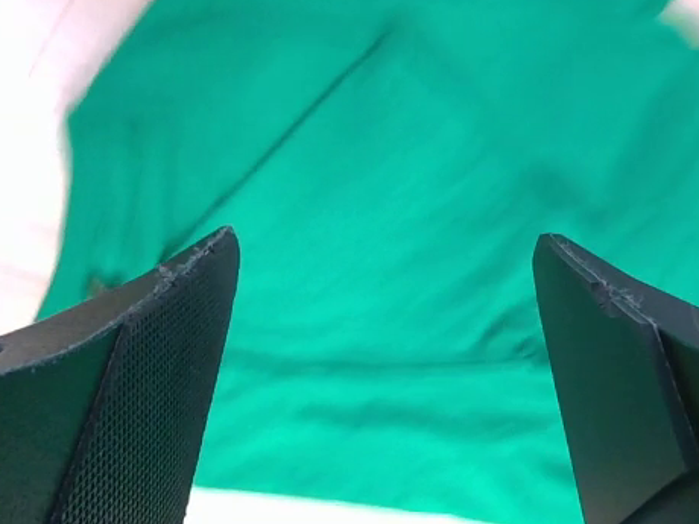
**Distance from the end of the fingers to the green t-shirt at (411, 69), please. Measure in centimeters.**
14.0 centimeters

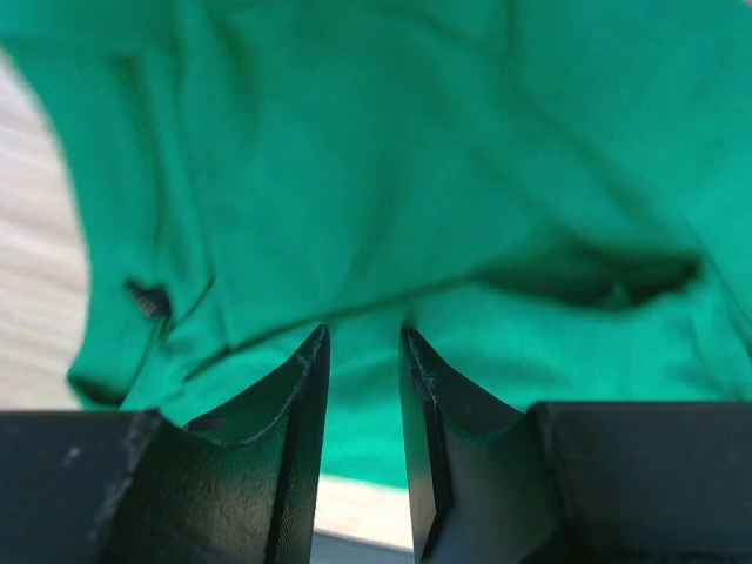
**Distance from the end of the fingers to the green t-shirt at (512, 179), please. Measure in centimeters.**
6.8 centimeters

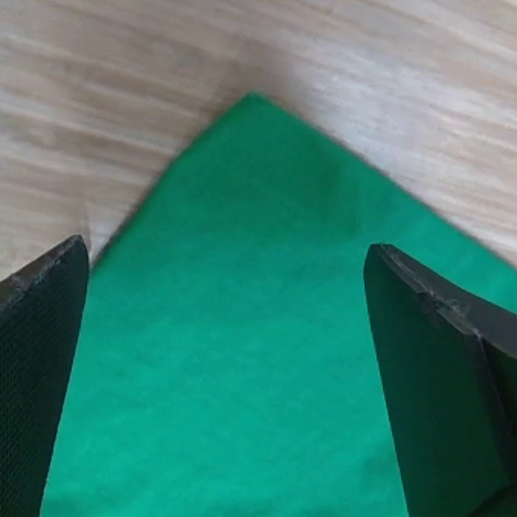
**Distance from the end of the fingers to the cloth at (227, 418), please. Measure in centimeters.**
6.7 centimeters

